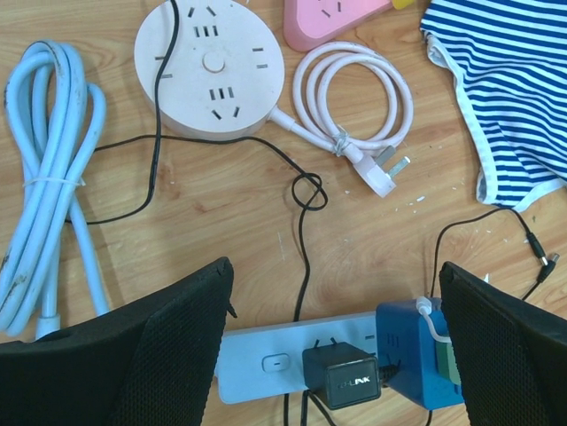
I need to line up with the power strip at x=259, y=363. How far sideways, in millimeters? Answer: left by 50 mm
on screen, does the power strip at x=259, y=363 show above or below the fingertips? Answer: below
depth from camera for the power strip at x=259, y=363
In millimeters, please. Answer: roughly 254 mm
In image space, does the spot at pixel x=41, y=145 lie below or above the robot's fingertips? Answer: above
